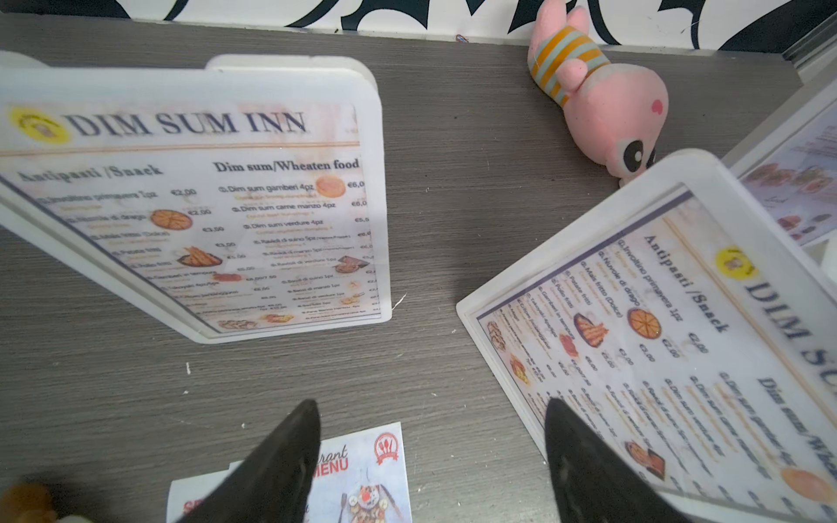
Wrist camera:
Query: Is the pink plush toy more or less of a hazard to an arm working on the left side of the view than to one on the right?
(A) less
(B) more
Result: (A) less
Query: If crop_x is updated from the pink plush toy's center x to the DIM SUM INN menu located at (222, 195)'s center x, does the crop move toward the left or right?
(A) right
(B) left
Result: (B) left
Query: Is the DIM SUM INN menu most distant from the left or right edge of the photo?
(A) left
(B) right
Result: (B) right
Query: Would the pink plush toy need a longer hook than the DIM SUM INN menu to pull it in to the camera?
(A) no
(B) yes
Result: (B) yes
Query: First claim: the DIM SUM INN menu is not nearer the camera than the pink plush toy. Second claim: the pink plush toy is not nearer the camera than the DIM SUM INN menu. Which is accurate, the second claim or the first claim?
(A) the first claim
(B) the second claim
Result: (B) the second claim
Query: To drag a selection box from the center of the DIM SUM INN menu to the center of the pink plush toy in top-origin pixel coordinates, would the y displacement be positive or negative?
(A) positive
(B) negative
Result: (B) negative
